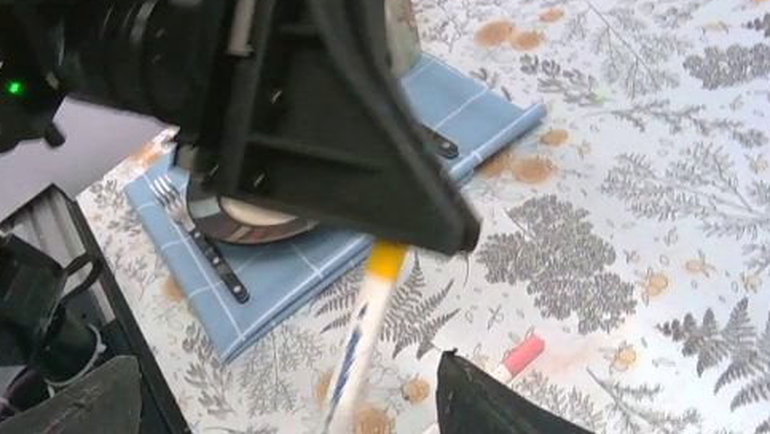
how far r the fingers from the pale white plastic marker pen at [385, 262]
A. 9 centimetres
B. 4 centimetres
A
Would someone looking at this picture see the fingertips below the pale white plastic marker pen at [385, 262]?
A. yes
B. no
A
